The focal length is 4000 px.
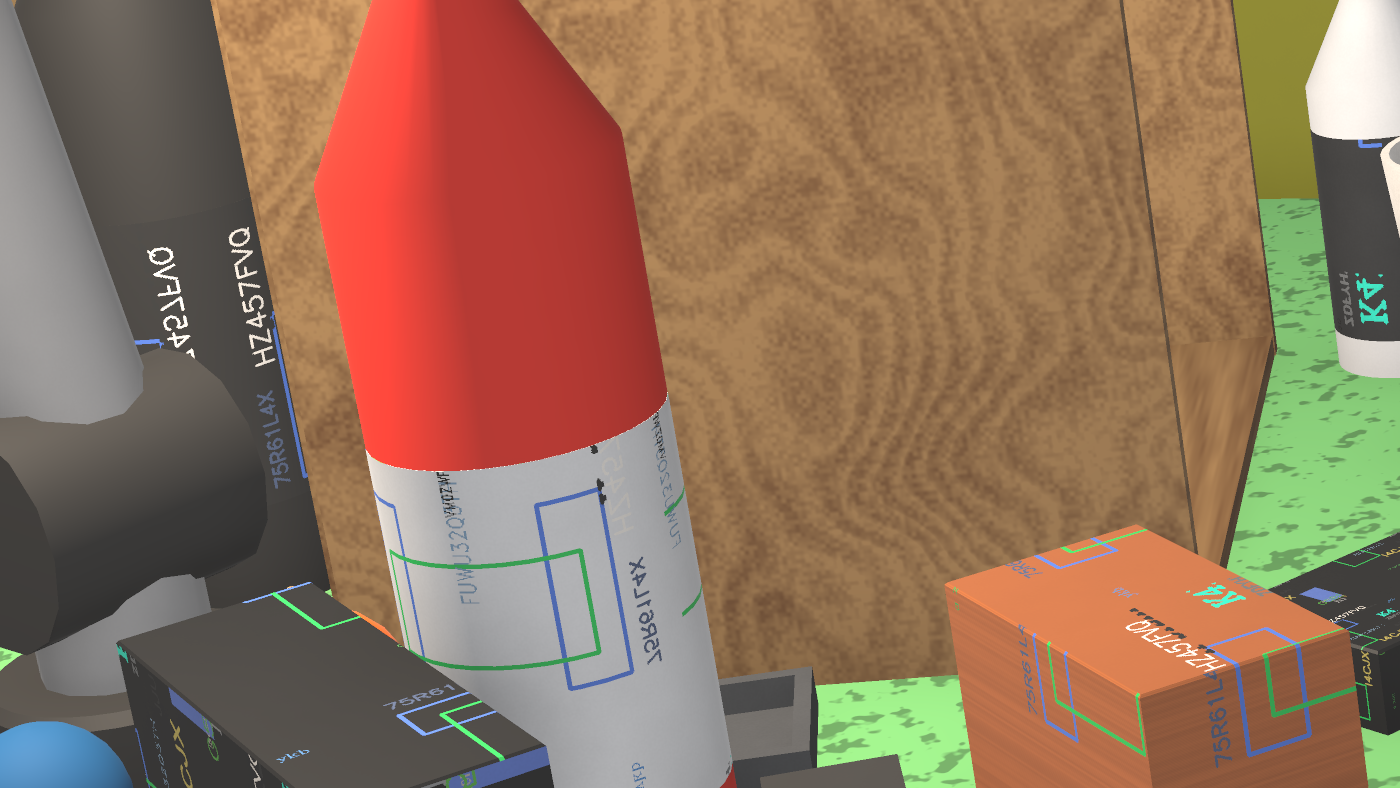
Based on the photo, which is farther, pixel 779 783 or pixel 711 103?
pixel 711 103

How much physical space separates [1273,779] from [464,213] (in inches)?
10.80

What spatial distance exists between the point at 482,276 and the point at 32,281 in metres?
0.275

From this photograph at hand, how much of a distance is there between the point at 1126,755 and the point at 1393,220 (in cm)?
46.8

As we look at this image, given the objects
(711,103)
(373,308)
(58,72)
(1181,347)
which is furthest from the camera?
(1181,347)

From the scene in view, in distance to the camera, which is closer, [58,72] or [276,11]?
[276,11]

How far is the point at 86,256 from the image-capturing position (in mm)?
1327

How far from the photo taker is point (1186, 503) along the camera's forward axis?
1.287 m

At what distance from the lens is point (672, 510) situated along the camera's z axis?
1137 mm

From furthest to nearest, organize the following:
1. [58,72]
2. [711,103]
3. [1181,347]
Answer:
[1181,347], [58,72], [711,103]

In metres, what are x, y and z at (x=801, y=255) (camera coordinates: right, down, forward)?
(0.033, -0.045, 1.287)

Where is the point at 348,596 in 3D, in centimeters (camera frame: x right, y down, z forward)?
(-12.0, 6.9, 136.0)

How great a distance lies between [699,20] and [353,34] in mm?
115

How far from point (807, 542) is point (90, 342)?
0.246 metres

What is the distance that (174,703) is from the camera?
1.152m

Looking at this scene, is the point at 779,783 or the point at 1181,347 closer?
the point at 779,783

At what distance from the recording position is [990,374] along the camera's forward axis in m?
1.287

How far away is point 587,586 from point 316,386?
246 mm

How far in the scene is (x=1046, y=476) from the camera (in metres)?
1.294

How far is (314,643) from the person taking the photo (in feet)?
3.824

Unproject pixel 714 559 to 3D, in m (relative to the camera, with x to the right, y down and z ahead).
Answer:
(0.005, 0.055, 1.328)

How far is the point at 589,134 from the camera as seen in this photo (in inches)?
43.38

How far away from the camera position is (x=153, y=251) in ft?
4.781
